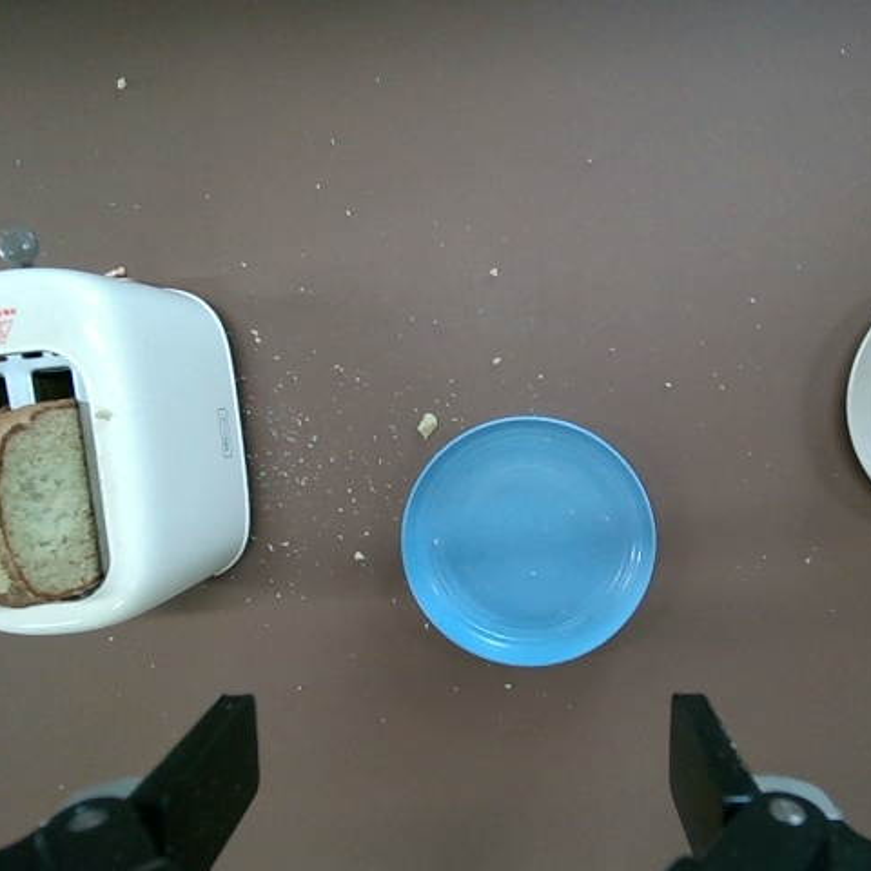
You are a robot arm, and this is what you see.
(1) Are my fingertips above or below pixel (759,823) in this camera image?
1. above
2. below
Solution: 1
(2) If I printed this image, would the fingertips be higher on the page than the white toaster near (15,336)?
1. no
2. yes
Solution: 1
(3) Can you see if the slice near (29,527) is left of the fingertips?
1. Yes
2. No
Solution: 1
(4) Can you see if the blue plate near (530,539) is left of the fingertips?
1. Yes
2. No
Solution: 2
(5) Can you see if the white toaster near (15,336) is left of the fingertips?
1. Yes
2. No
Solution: 1
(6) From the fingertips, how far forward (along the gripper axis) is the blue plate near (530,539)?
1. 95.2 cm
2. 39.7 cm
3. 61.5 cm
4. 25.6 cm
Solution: 2
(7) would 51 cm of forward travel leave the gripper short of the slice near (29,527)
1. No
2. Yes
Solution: 1
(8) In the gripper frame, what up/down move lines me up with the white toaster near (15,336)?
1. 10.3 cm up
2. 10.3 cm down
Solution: 1
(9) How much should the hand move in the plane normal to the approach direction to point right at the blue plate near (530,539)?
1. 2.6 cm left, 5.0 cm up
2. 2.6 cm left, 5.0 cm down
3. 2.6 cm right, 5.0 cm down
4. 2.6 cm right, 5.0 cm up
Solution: 3
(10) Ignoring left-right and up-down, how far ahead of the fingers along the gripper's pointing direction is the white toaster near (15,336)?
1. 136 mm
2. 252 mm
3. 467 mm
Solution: 2
